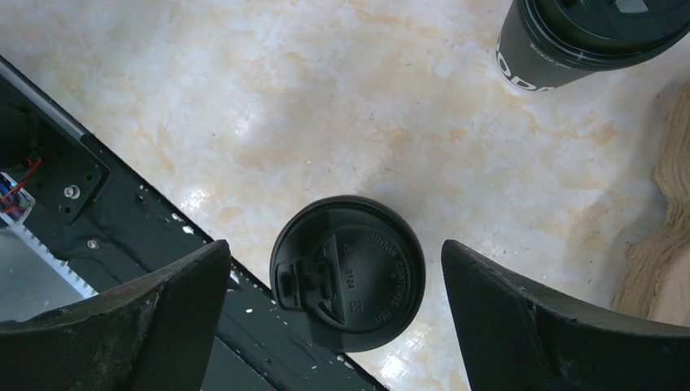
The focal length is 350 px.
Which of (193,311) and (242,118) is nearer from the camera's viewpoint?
(193,311)

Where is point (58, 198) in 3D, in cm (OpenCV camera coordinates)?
(-28.2, 0.0, 34.3)

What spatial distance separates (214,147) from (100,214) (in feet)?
0.451

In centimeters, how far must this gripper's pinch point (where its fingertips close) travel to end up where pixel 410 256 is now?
5.4

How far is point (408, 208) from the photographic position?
30.2 centimetres

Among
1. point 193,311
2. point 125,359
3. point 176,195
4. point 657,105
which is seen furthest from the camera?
point 176,195

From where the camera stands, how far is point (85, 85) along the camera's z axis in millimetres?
348

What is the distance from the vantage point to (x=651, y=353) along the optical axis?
49mm

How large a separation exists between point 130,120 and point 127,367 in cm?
33.0

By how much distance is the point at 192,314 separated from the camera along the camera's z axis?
0.356ft

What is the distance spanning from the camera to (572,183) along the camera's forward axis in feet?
0.922

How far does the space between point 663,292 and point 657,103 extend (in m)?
0.156

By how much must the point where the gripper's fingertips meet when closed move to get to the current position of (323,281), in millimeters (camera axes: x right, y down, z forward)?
(-8, 25, 43)

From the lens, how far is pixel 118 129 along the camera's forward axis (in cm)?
34.3

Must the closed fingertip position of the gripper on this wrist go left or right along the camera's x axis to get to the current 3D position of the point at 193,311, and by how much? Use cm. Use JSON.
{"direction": "left", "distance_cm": 4.4}

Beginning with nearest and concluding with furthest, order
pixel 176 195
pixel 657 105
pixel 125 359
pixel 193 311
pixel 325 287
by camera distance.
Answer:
1. pixel 125 359
2. pixel 193 311
3. pixel 325 287
4. pixel 657 105
5. pixel 176 195

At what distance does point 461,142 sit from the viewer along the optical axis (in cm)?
29.3

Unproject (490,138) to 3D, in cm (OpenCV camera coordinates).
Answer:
(12.0, -4.9, 29.0)

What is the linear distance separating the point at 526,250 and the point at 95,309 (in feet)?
0.966

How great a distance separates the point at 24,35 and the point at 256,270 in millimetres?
339

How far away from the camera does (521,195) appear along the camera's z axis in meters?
0.287

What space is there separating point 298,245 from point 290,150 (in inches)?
5.58

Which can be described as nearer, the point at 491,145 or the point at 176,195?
the point at 491,145

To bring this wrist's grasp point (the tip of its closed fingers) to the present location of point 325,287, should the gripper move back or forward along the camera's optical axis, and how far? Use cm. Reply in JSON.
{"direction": "forward", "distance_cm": 4.3}

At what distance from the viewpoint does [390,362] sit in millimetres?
308

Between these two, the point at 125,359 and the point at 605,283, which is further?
the point at 605,283

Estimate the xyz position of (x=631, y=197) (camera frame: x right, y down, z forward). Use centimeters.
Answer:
(22.6, 0.0, 27.5)
